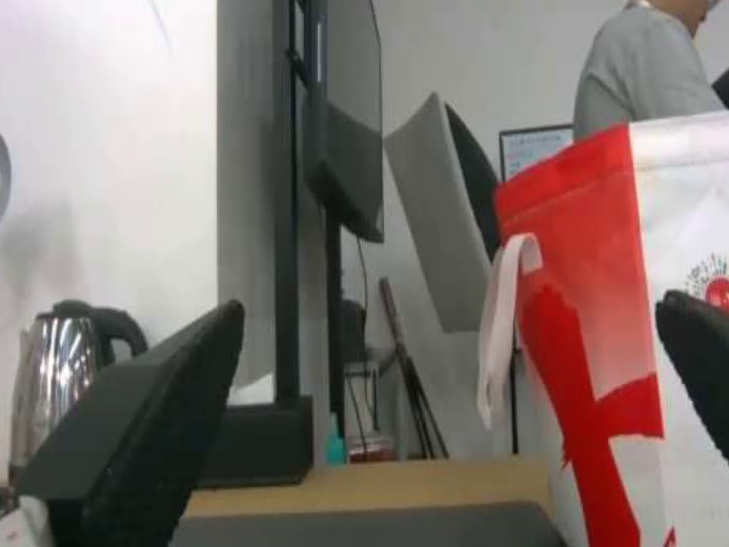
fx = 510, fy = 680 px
Camera distance of pixel <150, 258>?
99.4 cm
Pixel <2, 295> or pixel <693, 156>, farther from camera?
Pixel <2, 295>
Find the distance between pixel <2, 295> and pixel <669, 234>.
114.1 cm
